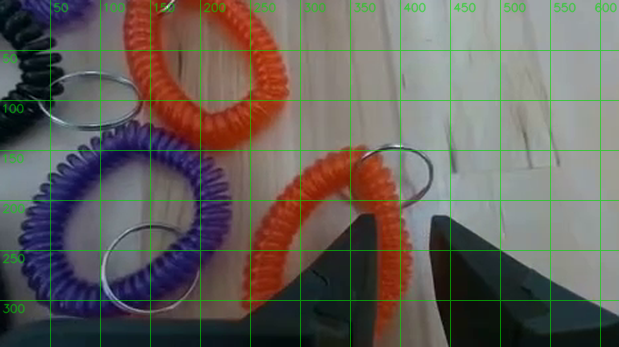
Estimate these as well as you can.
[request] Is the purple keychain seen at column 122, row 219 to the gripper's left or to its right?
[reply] left
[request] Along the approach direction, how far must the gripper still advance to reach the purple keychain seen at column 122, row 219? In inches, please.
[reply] 0.4
